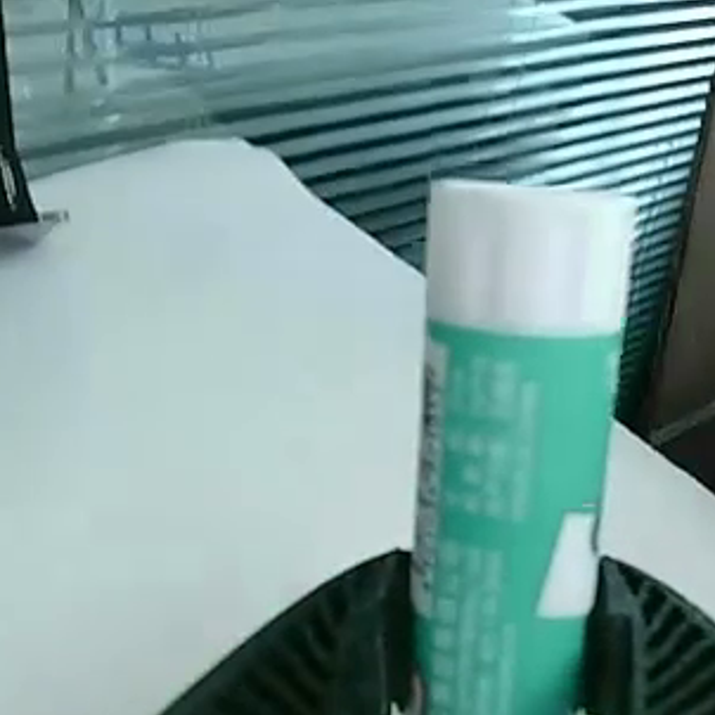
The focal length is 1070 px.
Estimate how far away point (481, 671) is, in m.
0.128
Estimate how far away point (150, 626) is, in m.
0.442
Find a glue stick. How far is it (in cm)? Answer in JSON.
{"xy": [524, 263], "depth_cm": 11.8}
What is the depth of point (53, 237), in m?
0.616
